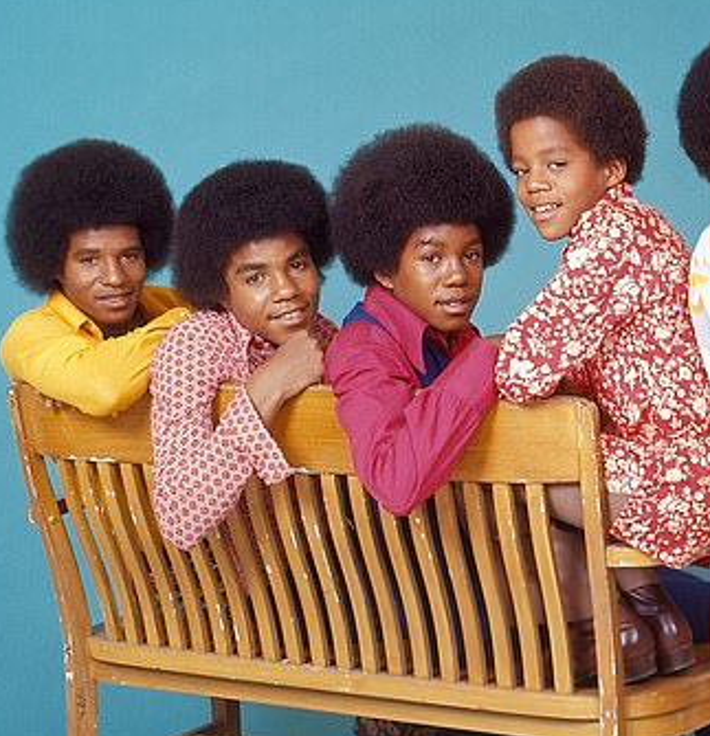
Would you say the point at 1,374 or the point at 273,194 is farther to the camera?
the point at 1,374

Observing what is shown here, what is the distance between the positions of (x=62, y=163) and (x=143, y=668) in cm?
101

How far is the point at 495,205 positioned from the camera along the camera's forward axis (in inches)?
125

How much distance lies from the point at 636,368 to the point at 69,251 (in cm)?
131

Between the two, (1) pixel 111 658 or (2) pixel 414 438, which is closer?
(2) pixel 414 438

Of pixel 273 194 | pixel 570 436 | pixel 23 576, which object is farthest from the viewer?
pixel 23 576

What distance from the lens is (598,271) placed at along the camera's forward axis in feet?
9.18

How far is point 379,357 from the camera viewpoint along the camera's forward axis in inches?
118

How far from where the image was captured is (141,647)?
343 cm

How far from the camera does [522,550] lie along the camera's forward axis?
9.59 feet

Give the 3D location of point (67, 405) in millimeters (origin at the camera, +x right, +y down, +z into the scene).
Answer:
(-518, 68, 3420)

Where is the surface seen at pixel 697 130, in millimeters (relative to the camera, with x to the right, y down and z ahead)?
(529, -367, 2863)

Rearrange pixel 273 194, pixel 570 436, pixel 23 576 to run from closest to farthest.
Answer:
pixel 570 436 < pixel 273 194 < pixel 23 576

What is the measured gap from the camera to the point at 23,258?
12.2 feet

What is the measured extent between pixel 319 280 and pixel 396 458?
0.72 meters

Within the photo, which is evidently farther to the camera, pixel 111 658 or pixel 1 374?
pixel 1 374

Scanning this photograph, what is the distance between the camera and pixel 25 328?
11.8ft

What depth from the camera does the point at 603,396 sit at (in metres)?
2.93

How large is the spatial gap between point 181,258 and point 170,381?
1.02 ft

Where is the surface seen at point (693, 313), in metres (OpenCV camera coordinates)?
(0.51, -0.08, 2.81)

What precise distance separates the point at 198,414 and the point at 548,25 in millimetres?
2063

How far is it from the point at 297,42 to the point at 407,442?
234 centimetres

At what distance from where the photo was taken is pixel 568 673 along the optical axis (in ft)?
9.49
